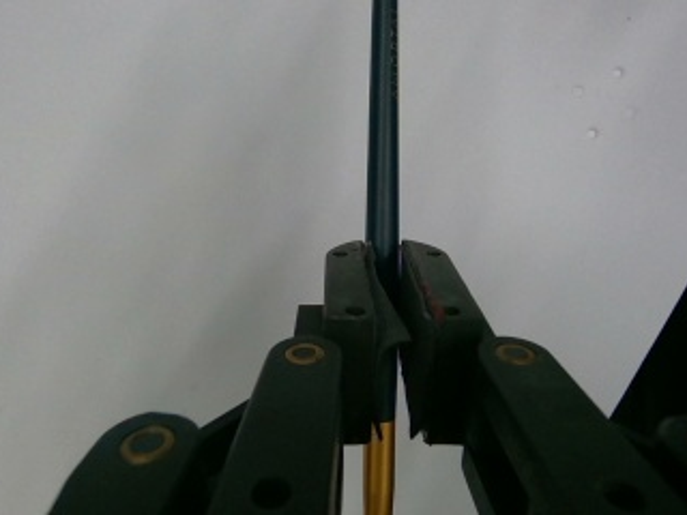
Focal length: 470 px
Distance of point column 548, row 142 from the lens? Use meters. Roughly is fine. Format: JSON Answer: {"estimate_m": 0.16}
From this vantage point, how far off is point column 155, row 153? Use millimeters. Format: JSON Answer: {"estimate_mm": 164}
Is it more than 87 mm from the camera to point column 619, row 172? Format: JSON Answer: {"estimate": true}
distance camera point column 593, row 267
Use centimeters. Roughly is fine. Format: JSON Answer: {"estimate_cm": 17}
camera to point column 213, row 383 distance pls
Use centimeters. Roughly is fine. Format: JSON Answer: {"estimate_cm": 17}
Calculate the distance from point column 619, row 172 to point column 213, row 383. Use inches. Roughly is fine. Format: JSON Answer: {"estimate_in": 6}
